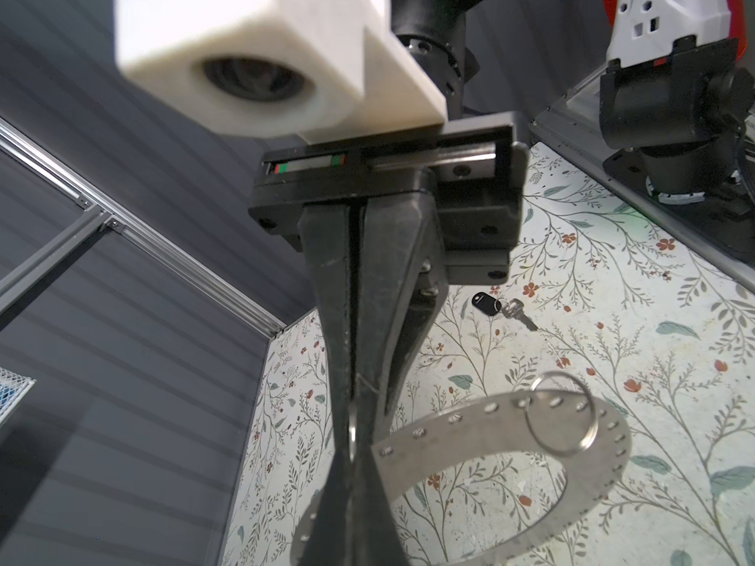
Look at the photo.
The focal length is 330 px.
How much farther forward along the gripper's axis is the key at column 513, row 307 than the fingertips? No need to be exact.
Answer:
Approx. 28 cm.
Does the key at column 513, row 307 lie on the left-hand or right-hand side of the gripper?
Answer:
Right, that's it.
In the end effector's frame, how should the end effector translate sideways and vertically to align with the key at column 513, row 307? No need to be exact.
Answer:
Move the gripper 21 cm to the right and 13 cm down.
